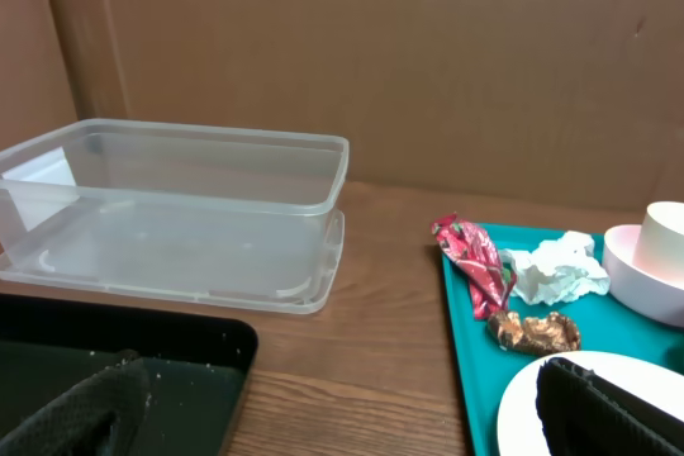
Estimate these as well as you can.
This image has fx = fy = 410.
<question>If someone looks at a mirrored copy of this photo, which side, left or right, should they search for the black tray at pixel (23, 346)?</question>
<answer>right</answer>
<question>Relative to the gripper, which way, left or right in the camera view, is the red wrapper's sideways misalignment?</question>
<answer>right</answer>
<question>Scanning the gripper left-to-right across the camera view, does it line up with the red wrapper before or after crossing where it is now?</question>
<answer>after</answer>
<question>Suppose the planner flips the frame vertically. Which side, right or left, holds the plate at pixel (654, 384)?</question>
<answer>right</answer>
